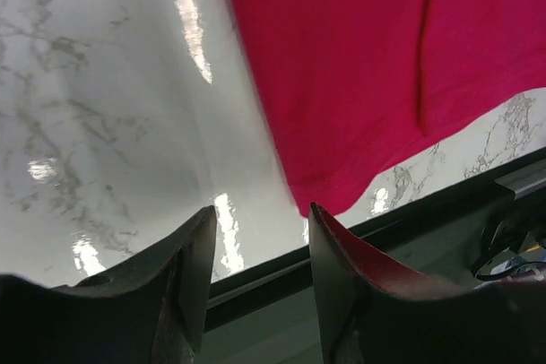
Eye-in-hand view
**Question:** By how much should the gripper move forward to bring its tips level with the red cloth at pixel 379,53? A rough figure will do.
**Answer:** 6 centimeters.

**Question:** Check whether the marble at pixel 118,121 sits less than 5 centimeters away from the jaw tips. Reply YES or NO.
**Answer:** NO.

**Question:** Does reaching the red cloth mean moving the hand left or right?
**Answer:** Right.

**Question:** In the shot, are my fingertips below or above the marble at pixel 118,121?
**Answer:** Below.

